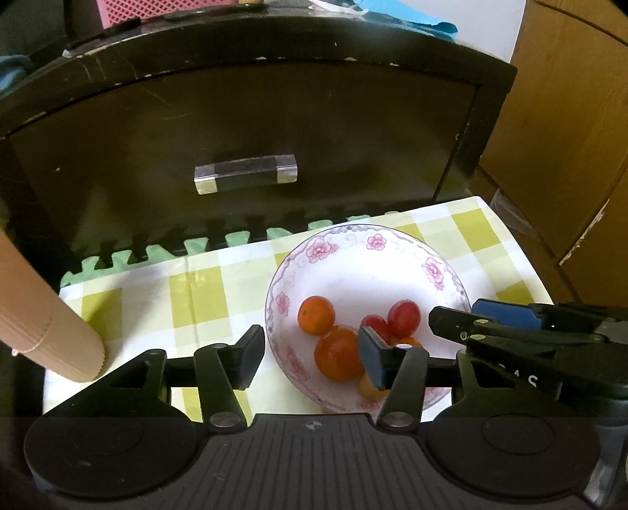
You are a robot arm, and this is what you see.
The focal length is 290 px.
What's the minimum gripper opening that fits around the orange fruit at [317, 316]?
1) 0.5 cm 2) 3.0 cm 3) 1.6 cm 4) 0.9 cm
2)
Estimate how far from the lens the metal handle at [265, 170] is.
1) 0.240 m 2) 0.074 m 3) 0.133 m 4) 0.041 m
1)
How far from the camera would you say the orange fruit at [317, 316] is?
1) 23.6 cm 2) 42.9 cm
1)
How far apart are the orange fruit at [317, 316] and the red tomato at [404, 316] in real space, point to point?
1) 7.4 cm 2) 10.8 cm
1)
